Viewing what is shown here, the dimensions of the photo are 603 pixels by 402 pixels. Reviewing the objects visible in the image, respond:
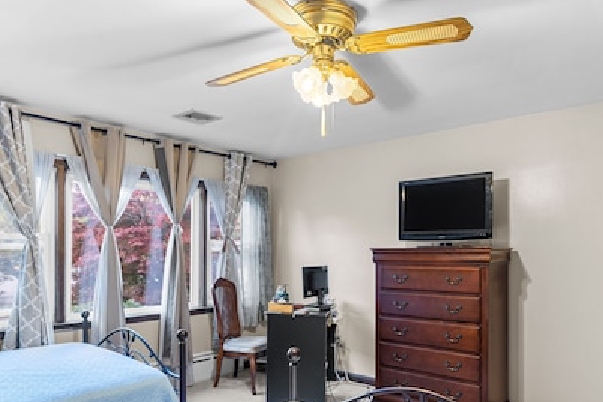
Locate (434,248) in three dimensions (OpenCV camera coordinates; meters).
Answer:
(1.06, 0.38, 3.58)

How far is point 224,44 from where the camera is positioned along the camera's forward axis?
2452 millimetres

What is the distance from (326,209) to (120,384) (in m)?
2.99

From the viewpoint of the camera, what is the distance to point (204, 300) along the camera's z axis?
4742mm

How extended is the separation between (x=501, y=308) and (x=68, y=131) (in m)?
3.75

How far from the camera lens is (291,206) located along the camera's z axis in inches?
207

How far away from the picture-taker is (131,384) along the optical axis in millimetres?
2357

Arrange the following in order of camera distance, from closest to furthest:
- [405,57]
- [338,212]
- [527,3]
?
[527,3] → [405,57] → [338,212]

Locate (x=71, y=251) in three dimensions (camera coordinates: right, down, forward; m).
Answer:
(-1.90, 0.43, 3.81)

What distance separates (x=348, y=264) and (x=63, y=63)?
3.03 meters

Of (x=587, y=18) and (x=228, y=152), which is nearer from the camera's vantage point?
(x=587, y=18)

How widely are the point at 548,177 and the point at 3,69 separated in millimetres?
3787

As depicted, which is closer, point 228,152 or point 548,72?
point 548,72

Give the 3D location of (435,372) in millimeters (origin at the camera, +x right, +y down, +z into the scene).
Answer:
(1046, 1339, 3402)

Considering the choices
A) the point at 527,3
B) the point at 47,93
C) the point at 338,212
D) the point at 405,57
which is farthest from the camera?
the point at 338,212

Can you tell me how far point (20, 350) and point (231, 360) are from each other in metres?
2.27

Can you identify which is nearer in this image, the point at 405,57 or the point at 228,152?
the point at 405,57

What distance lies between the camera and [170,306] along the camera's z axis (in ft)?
13.8

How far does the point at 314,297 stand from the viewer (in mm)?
4841

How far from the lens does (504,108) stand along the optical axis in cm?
350

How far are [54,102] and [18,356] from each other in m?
1.79

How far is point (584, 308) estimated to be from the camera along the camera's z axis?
10.7 feet

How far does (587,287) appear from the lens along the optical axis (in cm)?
328
